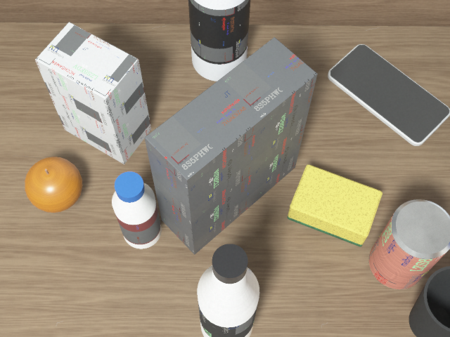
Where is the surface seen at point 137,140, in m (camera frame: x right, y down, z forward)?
(-0.112, -0.035, 0.852)

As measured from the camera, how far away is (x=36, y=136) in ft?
2.854

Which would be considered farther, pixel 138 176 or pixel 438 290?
pixel 438 290

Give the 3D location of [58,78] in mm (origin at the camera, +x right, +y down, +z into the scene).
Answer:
(-184, -99, 739)

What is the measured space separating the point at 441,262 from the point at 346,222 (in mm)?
128

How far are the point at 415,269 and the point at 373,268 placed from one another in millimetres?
78

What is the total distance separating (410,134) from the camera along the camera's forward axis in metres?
0.867

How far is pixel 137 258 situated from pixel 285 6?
1316mm

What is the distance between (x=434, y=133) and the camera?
0.877m

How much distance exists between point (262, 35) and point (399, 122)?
0.228 meters

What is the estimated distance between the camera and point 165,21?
1920 millimetres

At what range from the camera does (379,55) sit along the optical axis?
92.3 cm

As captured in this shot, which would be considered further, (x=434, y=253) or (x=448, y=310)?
(x=448, y=310)

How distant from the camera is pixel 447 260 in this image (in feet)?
2.631

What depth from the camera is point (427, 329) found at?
0.707m

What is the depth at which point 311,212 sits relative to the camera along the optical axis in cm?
78.5
